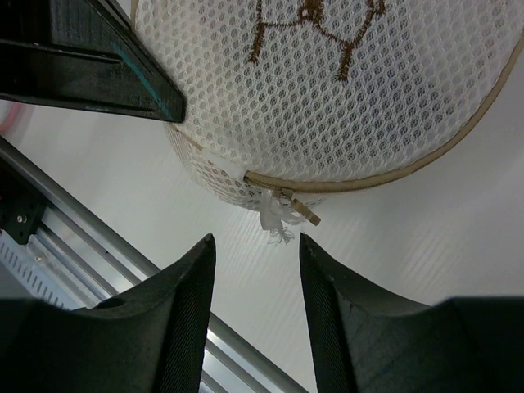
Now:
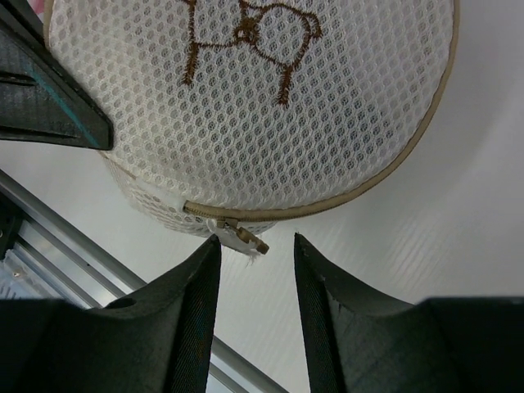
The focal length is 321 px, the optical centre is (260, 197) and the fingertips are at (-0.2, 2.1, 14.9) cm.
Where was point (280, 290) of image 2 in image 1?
[294, 283]
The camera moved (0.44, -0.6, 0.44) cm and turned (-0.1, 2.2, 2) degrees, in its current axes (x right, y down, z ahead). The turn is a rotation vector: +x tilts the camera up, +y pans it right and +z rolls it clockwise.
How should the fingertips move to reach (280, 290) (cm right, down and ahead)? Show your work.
In image 1: (294, 283)
Lens distortion: small
Corrected for the turn = (294, 283) rotated by (0.1, -2.2, -2) degrees = (285, 281)
Disparity in y = 281 - 290 = -9 px, too small to triangulate
Estimated depth ≈ 27.0 cm
Right of the camera = (x - centre x) * depth / focal length = (280 - 260) * 27.0 / 321 = 1.7 cm
Down from the camera = (y - centre y) * depth / focal length = (290 - 197) * 27.0 / 321 = 7.8 cm
Offset = (right, down, depth) - fingertips = (1.7, 7.8, 27.0) - (-0.2, 2.1, 14.9) = (1.9, 5.7, 12.1) cm
Between the fingers? no
